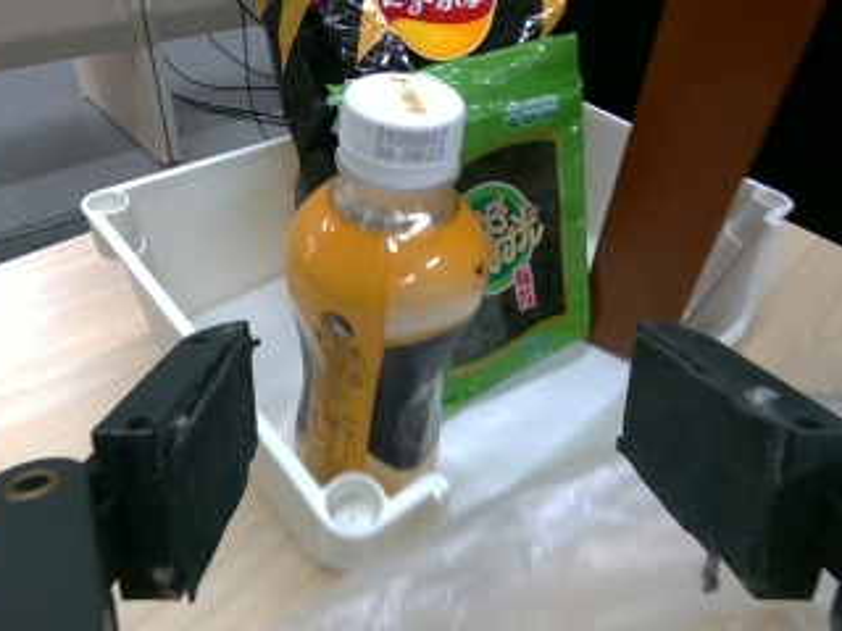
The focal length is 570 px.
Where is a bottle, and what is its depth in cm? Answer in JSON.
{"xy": [385, 240], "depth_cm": 14.6}
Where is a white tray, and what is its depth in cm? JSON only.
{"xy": [190, 222], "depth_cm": 27.6}
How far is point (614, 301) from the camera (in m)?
0.29
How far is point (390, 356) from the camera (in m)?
0.16
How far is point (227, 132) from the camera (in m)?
1.73
